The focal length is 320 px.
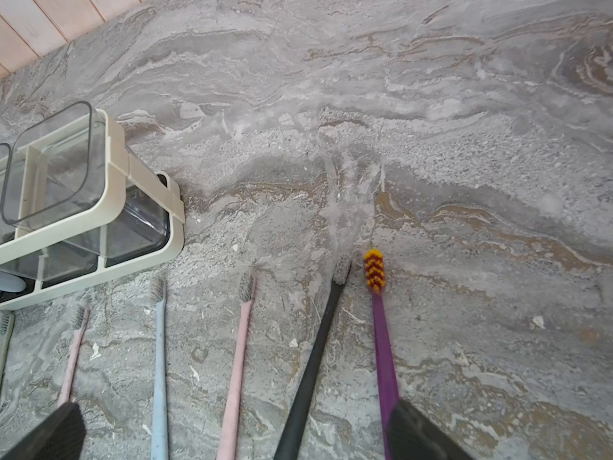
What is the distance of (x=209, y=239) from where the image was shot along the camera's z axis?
275mm

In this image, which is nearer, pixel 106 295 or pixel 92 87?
pixel 106 295

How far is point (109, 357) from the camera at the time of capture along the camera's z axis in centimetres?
25.0

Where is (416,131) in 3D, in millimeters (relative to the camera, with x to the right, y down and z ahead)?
(82, -73, 279)

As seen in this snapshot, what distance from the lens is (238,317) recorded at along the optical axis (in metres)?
0.246

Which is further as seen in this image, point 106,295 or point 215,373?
point 106,295

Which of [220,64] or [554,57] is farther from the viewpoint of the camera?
[220,64]

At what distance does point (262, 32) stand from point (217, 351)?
0.316 m

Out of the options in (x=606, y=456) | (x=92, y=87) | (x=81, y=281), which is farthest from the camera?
(x=92, y=87)

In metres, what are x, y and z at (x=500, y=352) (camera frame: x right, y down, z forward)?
(0.112, 0.069, 0.217)

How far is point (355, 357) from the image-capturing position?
0.225 meters

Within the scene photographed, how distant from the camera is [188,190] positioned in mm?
298

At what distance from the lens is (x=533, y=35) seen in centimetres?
29.1

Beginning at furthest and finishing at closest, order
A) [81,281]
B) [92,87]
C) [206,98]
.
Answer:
[92,87] → [206,98] → [81,281]

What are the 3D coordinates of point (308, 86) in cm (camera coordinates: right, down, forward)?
(-0.2, -12.7, 31.4)

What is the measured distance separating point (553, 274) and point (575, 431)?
0.262 feet

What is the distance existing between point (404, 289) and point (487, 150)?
0.371 ft

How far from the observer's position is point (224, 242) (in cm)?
27.1

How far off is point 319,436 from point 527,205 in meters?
0.197

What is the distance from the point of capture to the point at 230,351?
0.238m

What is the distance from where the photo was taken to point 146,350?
0.811ft

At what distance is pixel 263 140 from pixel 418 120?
0.130 meters

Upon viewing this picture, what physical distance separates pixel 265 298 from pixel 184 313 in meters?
0.074
